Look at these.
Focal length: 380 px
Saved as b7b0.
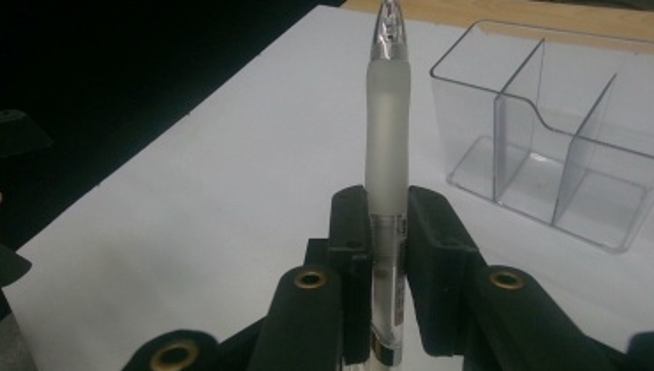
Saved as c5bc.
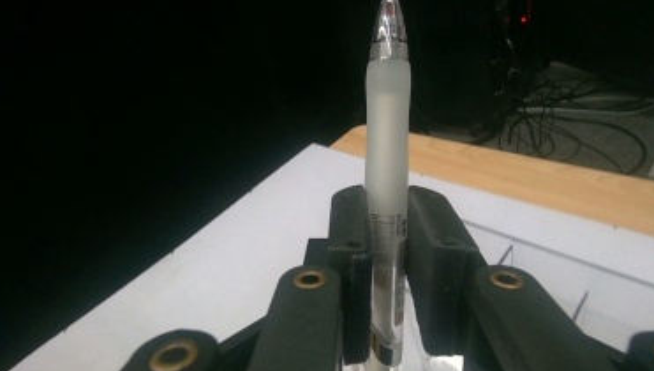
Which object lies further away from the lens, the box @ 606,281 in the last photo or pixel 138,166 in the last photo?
pixel 138,166 in the last photo
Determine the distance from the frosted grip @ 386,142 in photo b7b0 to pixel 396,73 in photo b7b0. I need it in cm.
1.4
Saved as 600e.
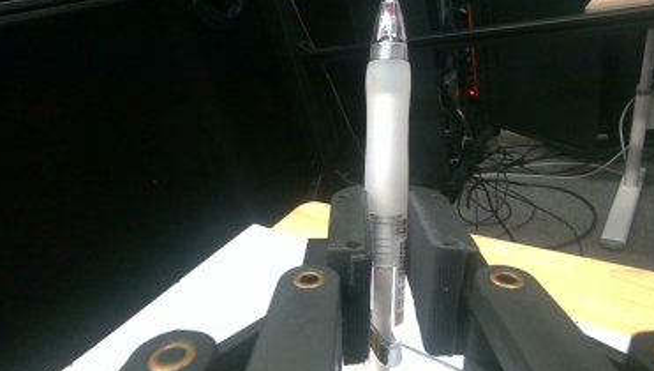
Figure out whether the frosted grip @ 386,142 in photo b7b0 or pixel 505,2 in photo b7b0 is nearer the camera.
frosted grip @ 386,142 in photo b7b0
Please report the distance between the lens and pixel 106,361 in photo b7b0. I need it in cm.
28.7
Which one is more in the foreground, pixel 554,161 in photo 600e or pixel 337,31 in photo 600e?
pixel 337,31 in photo 600e
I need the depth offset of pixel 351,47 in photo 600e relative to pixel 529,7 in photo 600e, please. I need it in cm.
-28.6
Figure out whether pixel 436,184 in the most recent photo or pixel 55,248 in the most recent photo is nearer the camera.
pixel 55,248 in the most recent photo
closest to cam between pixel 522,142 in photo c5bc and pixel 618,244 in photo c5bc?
pixel 618,244 in photo c5bc
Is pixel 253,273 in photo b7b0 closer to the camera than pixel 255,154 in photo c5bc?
Yes
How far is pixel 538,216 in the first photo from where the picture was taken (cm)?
24.9
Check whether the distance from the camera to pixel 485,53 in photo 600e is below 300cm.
Yes
